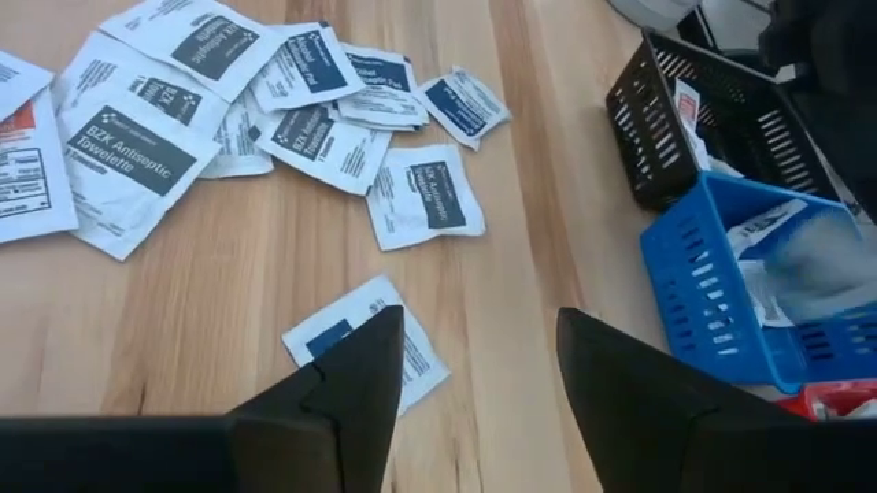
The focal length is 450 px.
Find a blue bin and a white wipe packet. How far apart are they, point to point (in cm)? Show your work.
Blue bin: at (824, 351), depth ~ 27.6 cm
White wipe packet: at (458, 100), depth ~ 25.6 cm
Difference across the image ~ 27.4 cm
Depth difference = 27.6 - 25.6 = 2.0 cm
Distance = sqrt(difference across the image**2 + depth difference**2) = sqrt(27.4**2 + 2.0**2) = 27.5 cm
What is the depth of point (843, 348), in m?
0.269
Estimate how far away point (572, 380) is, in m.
0.097
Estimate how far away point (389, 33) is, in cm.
25.5
